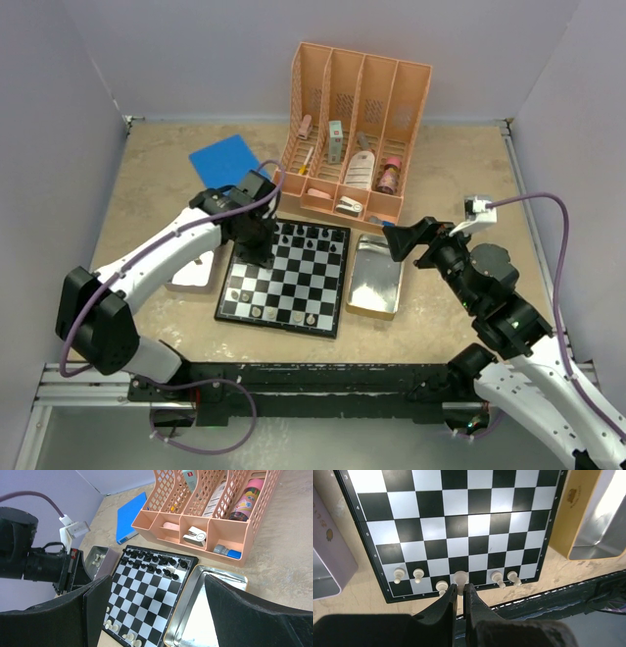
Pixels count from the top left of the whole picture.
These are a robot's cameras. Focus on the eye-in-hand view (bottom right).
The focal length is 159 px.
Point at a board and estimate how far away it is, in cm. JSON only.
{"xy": [460, 525], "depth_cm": 21.9}
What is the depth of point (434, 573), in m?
0.25
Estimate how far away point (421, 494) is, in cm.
18.9
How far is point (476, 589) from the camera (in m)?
0.29
